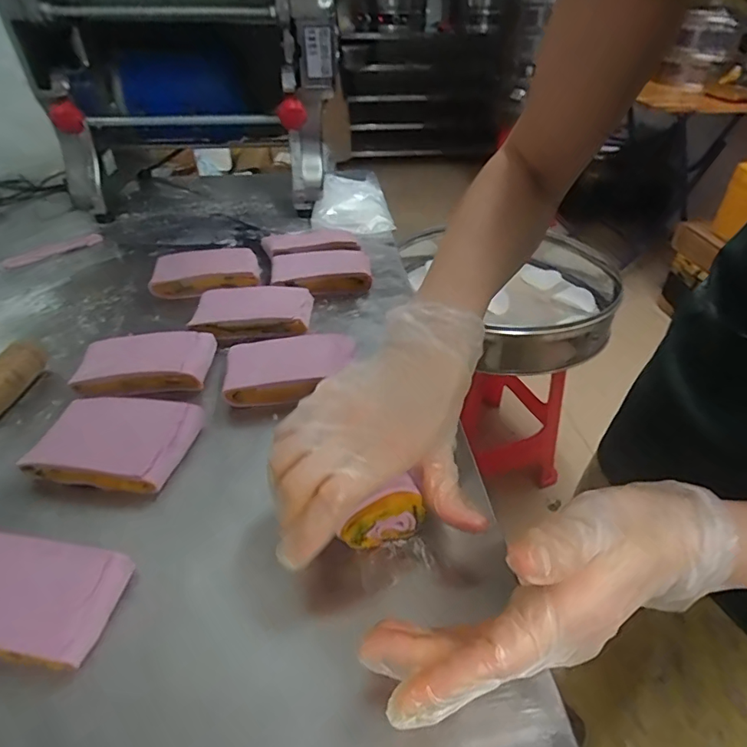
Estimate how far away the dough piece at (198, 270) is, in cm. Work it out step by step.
Edge pixels: (148, 284), (258, 264)
Actual span ≈ 12.7 cm
Apparent span = √((258 - 148)² + (284 - 264)²) = 112 px
Focal length ≈ 500 px
Distance from the camera = focal length · actual span / apparent span = 500 · 12.7 / 112 = 56.7 cm
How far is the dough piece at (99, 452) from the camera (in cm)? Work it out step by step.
Edge pixels: (18, 462), (203, 411)
Actual span ≈ 13.8 cm
Apparent span = √((203 - 18)² + (462 - 411)²) = 192 px
Distance from the camera = focal length · actual span / apparent span = 500 · 13.8 / 192 = 35.9 cm
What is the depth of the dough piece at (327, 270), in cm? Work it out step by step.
Edge pixels: (270, 277), (371, 271)
Actual span ≈ 11.4 cm
Apparent span = √((371 - 270)² + (277 - 271)²) = 101 px
Distance from the camera = focal length · actual span / apparent span = 500 · 11.4 / 101 = 56.4 cm
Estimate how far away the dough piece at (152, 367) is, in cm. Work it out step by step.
Edge pixels: (77, 369), (213, 360)
Actual span ≈ 11.7 cm
Apparent span = √((213 - 77)² + (369 - 360)²) = 136 px
Distance from the camera = focal length · actual span / apparent span = 500 · 11.7 / 136 = 43.0 cm
